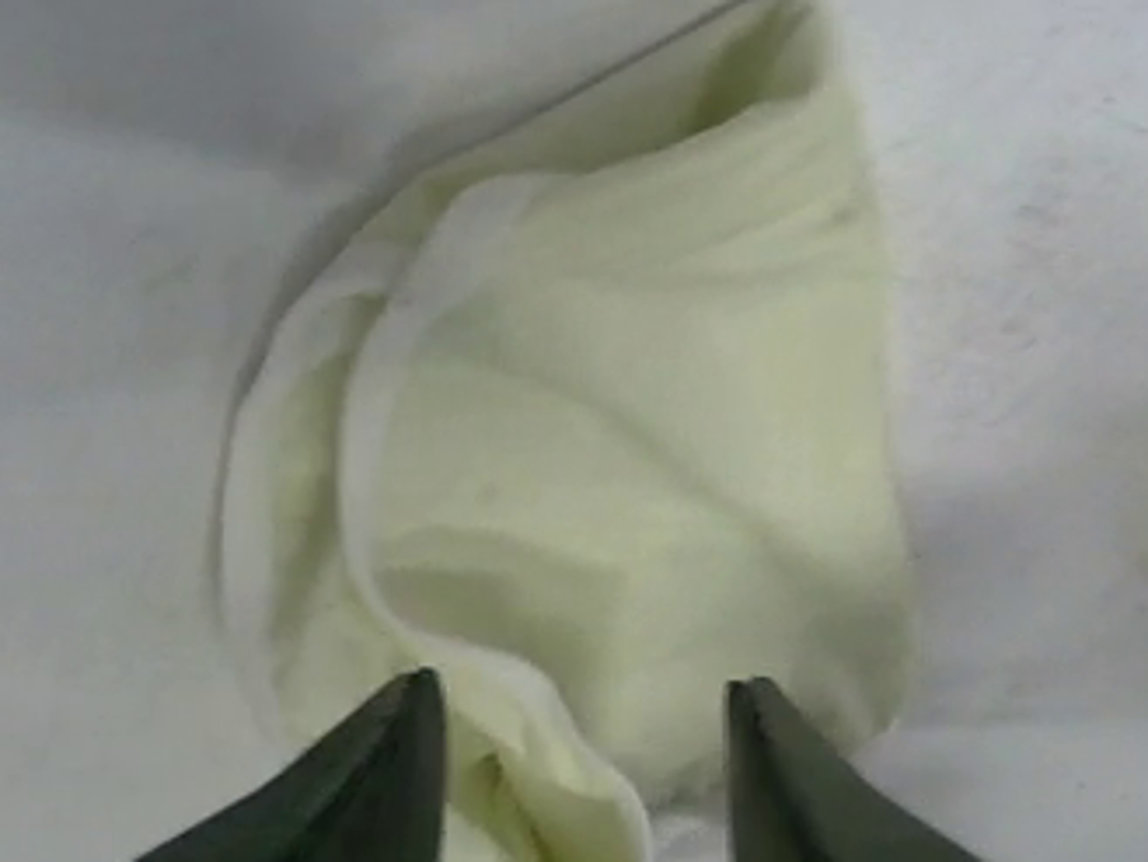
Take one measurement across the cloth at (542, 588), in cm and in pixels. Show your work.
Actual span ≈ 12.4 cm
Opposite edges: (281, 731), (885, 402)
Apparent span = √((885 - 281)² + (731 - 402)²) = 688 px
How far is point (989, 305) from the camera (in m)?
0.257
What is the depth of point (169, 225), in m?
0.174
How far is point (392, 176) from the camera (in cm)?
18.2
